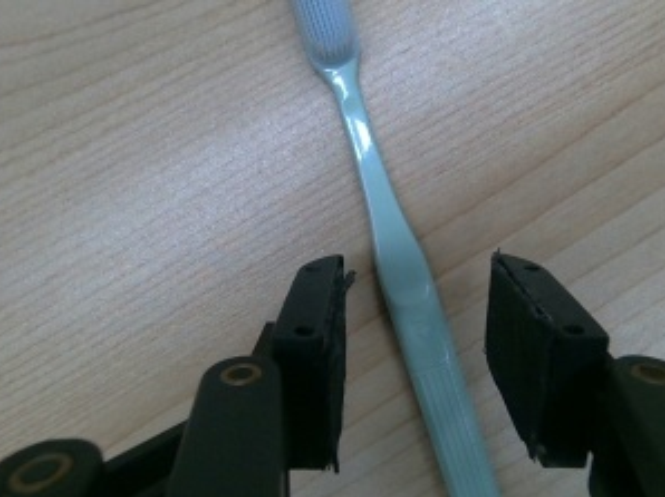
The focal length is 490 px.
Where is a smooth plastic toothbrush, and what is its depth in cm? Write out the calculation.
Position in the image: (387, 235)
Endpoints: (377, 274), (424, 260)
Size in the image = sqrt((424 - 377)**2 + (274 - 260)**2) = 49 px
Physical size ~ 1.2 cm
Depth = focal length * physical size / size in the image = 490 * 1.2 / 49 = 12.0 cm
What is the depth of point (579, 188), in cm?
12.1
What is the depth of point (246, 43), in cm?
11.5
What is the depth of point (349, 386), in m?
0.126
